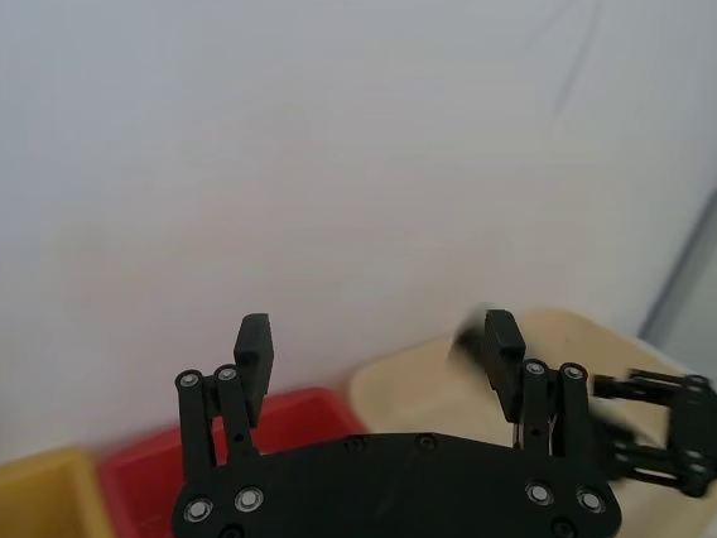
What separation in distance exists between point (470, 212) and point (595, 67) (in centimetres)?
17.1

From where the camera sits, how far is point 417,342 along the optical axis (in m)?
0.49

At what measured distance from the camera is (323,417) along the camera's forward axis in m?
0.41

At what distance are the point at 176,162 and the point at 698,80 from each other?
1.880ft

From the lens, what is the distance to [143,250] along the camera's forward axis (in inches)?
11.18

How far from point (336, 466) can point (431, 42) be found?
31.3 centimetres

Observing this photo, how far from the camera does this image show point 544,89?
424mm

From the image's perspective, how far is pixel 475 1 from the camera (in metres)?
0.35

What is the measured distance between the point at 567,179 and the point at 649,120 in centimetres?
12.7

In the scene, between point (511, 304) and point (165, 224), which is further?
point (511, 304)

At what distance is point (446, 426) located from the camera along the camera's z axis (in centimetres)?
54.0

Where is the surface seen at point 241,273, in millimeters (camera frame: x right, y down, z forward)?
(-78, 3, 332)

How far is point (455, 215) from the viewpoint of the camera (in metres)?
0.44

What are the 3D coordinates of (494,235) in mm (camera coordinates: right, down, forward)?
(134, -33, 489)

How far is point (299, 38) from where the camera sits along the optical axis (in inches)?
11.57

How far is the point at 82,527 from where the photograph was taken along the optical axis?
0.28 metres

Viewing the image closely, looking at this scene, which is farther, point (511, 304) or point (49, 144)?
point (511, 304)

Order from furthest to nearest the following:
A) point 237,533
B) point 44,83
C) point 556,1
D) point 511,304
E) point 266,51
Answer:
1. point 511,304
2. point 556,1
3. point 266,51
4. point 44,83
5. point 237,533

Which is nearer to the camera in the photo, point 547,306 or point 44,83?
point 44,83

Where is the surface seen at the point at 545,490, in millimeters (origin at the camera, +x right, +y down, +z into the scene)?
(40, 47, 104)

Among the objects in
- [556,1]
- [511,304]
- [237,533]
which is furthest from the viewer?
[511,304]

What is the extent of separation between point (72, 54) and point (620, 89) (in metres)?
0.47

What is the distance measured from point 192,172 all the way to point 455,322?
0.33 meters
